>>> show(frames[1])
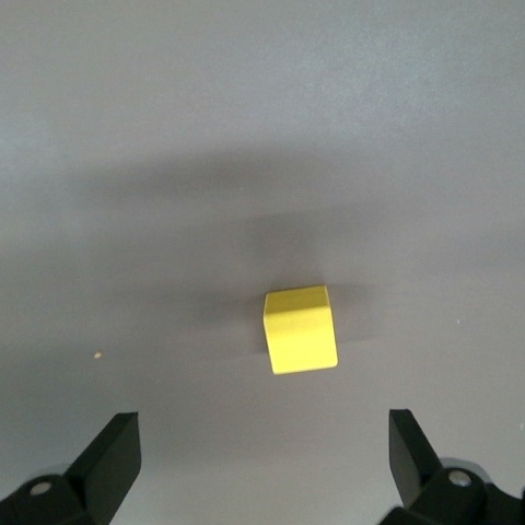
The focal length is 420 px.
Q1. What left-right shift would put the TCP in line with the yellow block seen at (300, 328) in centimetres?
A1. Maybe 1.8 cm to the right.

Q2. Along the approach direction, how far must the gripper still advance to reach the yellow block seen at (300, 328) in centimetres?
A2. About 14.7 cm.

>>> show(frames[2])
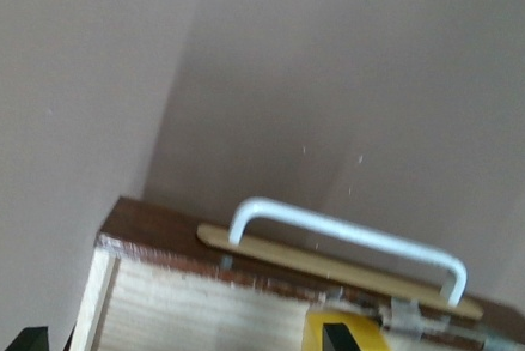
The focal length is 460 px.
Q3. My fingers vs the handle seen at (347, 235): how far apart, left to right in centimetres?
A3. Something like 9.7 cm to the right.

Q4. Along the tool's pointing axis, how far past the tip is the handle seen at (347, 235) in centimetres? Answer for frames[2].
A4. About 14.0 cm along the axis.

